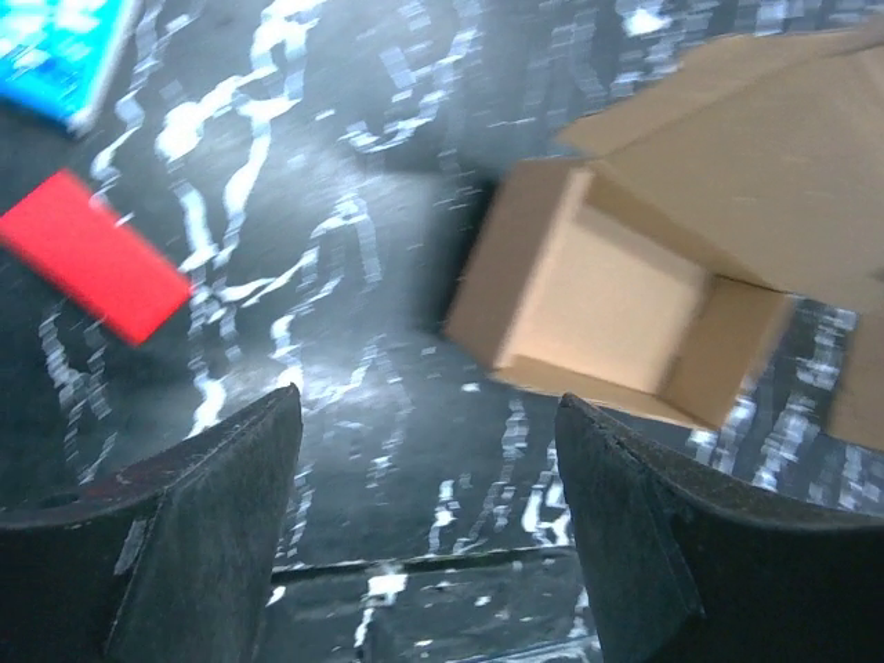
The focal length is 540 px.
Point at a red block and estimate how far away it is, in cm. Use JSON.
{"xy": [65, 235], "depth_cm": 18.2}
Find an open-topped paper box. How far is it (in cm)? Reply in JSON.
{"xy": [630, 276], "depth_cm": 31.0}
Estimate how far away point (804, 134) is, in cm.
18.0
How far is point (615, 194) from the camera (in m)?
0.25
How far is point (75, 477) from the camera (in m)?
0.21
